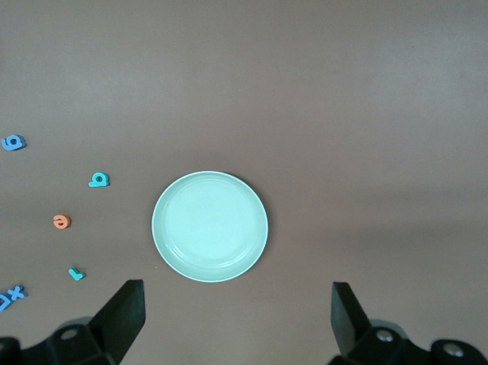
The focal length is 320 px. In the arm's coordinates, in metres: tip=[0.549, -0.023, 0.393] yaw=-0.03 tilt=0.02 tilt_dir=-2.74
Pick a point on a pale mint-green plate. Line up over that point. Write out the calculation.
Pale mint-green plate: pixel (209, 217)
Where the gripper would land: (257, 179)
Gap right in the picture ≈ -0.085 m
Gap up in the picture ≈ -0.067 m
Picture right, in the arm's axes = (cos(yaw), sin(yaw)) = (cos(-0.03), sin(-0.03)) = (1.000, -0.030)
Picture up, in the arm's axes = (-sin(yaw), cos(yaw)) = (0.030, 1.000)
Move = gap right × picture right + gap up × picture up = -0.085 × (1.000, -0.030) + (-0.067) × (0.030, 1.000) = (-0.087, -0.064) m
New position = tip + move = (0.549, -0.023) + (-0.087, -0.064) = (0.462, -0.087) m
Distance to move = √((-0.087)² + (-0.064)²) = 0.108 m
Lined up before the move (within 0.02 m)? 0.108 ≥ 0.02, so no
